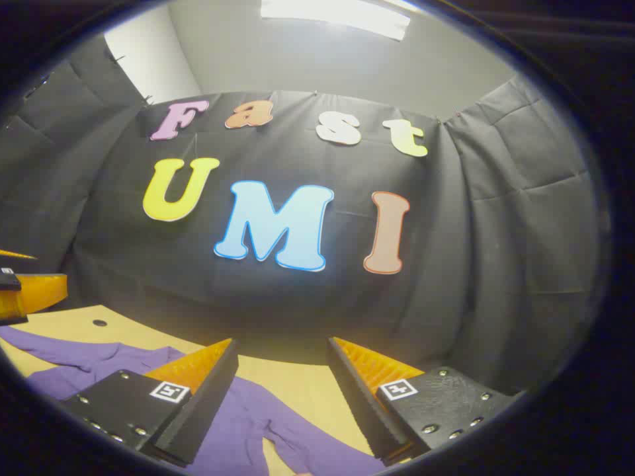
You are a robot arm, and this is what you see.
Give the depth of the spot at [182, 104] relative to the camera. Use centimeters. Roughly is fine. roughly 75 centimeters
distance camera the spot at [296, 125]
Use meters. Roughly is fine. roughly 0.77 meters
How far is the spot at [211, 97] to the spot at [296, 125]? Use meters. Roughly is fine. roughly 0.55 meters
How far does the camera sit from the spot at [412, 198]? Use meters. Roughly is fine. roughly 0.73 meters
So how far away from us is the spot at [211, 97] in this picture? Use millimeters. roughly 783 millimeters
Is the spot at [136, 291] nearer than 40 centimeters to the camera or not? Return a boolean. false
